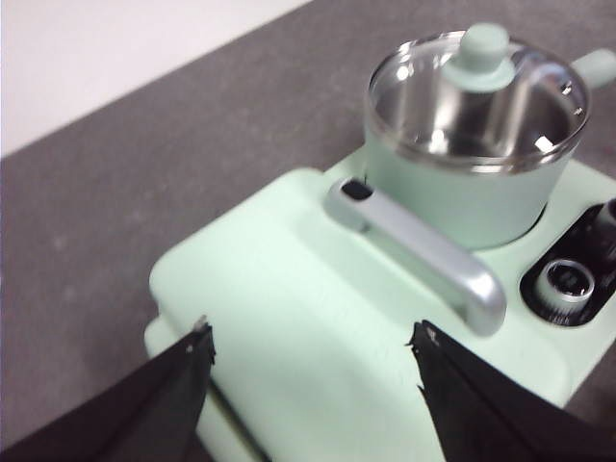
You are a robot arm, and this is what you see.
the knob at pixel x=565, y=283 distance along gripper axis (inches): 6.2
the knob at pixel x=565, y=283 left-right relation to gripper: right
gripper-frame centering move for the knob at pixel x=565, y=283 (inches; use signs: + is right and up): (6.5, -2.5)
